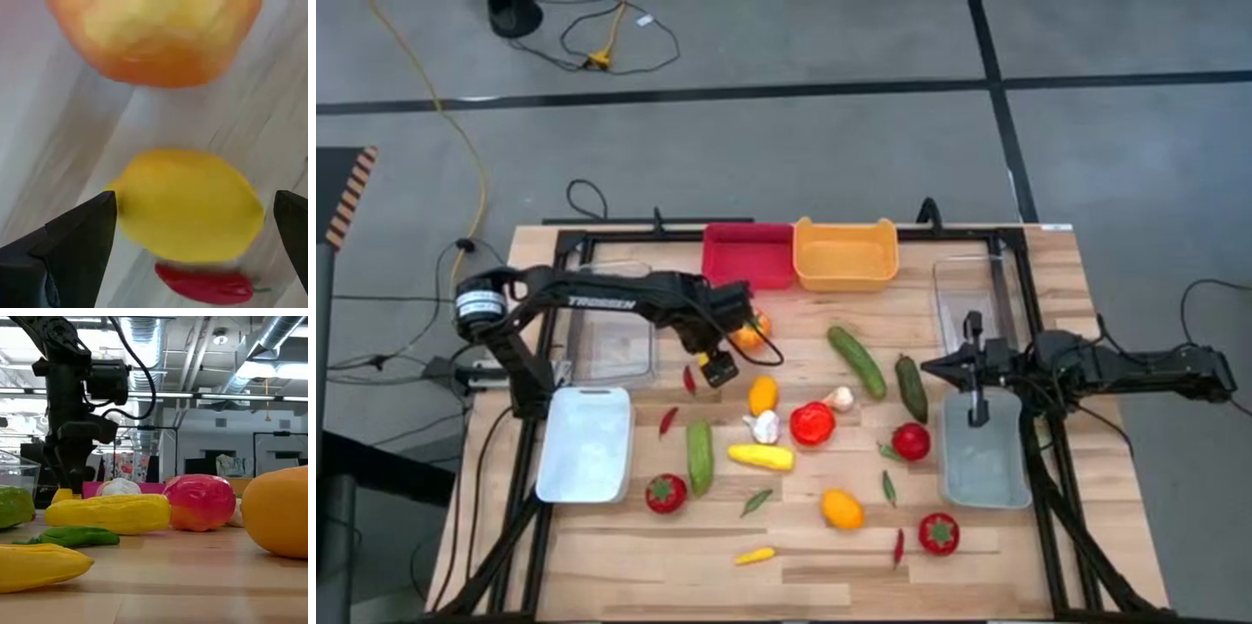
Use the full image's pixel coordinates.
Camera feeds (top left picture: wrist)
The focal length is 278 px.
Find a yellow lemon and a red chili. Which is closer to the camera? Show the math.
Yellow lemon: pixel (189, 204), depth ≈ 10.7 cm
Red chili: pixel (206, 285), depth ≈ 15.3 cm
Compare the depths: 10.7 < 15.3
Answer: yellow lemon
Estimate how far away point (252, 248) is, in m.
0.157
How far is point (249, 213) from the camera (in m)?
0.112
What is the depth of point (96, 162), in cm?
14.5
